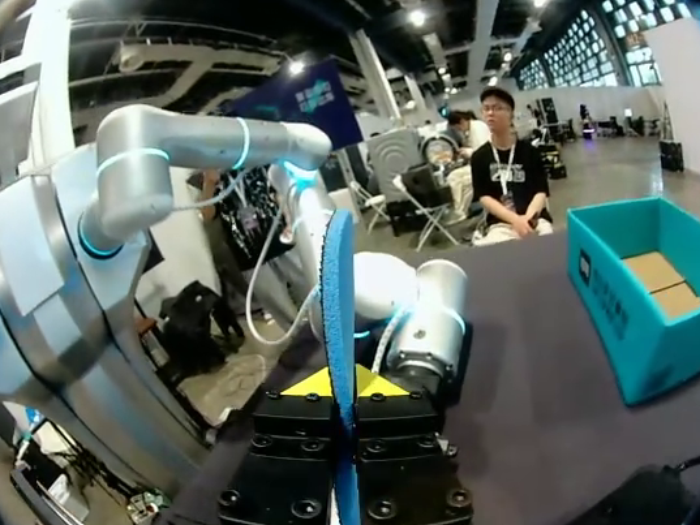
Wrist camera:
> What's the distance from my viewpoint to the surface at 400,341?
0.34 m
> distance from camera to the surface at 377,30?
4.59 m
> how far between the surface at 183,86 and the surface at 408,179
4.56 m
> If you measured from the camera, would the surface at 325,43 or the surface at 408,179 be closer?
The surface at 408,179
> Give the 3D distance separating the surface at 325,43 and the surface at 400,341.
6.66 m
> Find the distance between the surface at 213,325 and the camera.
2.26 m
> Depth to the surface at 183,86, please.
3.63 m
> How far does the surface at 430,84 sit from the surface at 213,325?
6.52 m
